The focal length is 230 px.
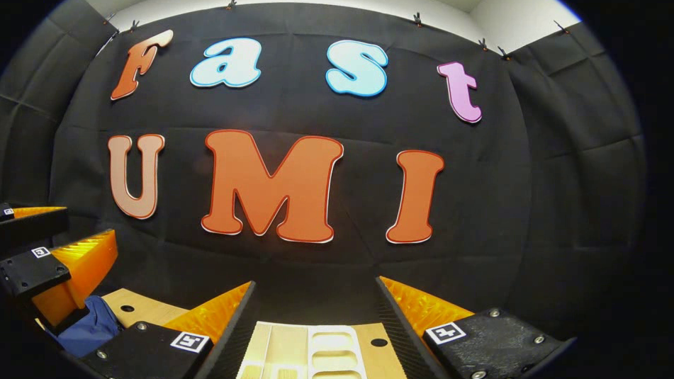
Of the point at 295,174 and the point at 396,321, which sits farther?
the point at 295,174

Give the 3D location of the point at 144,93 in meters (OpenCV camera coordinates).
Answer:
(-0.624, -0.364, 0.488)

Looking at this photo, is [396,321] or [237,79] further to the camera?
[237,79]

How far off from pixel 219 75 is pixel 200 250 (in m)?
0.599

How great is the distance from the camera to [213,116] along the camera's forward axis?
0.533 m

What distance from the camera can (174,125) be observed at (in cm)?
51.6

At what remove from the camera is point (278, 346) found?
15.77 inches

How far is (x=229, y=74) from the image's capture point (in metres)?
0.531

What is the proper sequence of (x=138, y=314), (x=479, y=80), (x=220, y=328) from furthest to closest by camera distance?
1. (x=479, y=80)
2. (x=138, y=314)
3. (x=220, y=328)

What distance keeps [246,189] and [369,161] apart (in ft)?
1.101

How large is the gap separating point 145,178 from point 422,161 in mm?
841

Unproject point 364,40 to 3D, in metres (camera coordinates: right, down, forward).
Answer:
(0.111, -0.554, 0.598)

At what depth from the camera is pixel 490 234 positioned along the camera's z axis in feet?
2.299

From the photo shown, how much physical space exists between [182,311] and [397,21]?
57.31 inches

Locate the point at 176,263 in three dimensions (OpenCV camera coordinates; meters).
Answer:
(-0.501, 0.276, 0.558)

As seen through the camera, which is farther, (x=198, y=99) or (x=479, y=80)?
(x=479, y=80)

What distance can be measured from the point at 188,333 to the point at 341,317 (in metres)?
0.727

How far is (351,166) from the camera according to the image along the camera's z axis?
60.0 centimetres

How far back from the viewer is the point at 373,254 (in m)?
0.632

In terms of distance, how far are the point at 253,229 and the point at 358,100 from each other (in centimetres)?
49.8

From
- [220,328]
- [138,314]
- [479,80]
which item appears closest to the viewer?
[220,328]

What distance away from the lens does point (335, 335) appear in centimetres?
40.8

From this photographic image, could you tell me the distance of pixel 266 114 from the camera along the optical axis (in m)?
0.555
